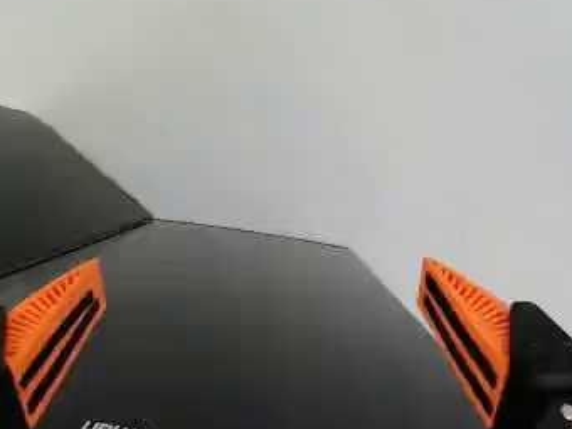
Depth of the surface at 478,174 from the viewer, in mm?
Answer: 956 mm.
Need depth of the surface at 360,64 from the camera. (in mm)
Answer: 924 mm.
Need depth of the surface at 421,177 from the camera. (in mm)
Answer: 953 mm.
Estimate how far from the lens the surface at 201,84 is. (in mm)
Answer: 919 mm.
